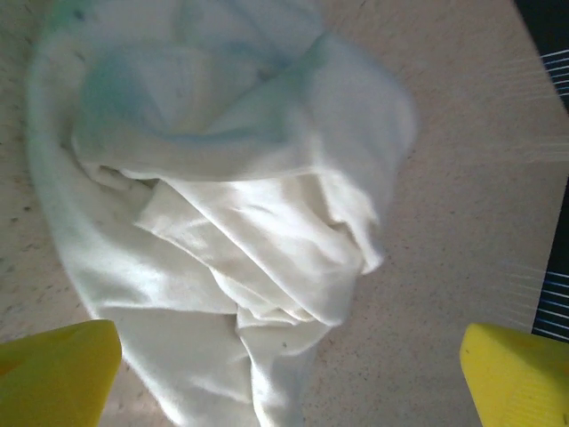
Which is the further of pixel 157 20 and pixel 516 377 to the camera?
pixel 157 20

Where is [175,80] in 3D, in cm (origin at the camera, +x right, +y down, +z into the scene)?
(-5.3, -6.5, 16.9)

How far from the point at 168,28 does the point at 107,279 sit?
0.136 m

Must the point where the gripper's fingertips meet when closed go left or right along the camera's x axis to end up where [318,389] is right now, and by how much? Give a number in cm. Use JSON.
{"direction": "right", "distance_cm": 2.8}

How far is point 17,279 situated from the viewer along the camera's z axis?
0.158m

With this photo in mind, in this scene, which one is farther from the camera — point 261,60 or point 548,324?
point 548,324

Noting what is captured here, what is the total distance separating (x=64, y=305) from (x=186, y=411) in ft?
0.322

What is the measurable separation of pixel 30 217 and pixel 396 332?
0.326 metres

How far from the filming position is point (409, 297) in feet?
1.185

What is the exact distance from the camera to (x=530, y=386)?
0.223 feet

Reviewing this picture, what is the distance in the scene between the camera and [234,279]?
6.87 inches

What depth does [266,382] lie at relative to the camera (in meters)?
0.225

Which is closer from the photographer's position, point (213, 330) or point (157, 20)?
point (157, 20)

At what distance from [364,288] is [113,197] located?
0.228m

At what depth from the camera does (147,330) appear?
0.193 metres

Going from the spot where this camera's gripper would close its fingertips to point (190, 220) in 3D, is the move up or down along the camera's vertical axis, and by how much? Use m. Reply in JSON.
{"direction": "up", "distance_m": 0.031}

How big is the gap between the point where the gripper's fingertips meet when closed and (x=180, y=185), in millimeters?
87

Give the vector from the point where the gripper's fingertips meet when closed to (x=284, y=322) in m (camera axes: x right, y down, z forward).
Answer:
(-0.001, 0.039, 0.138)

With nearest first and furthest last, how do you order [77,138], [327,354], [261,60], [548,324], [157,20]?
[77,138] → [157,20] → [261,60] → [327,354] → [548,324]

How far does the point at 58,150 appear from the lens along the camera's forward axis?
15.9 cm

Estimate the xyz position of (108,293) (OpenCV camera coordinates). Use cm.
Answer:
(-8.8, 4.0, 17.1)

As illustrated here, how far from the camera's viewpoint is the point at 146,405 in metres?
0.201

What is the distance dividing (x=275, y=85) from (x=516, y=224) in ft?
1.668

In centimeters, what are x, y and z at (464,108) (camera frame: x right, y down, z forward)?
(20.3, -11.7, 38.6)

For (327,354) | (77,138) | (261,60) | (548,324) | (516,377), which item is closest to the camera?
(516,377)

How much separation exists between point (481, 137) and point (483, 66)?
0.082 meters

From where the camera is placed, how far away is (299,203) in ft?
0.531
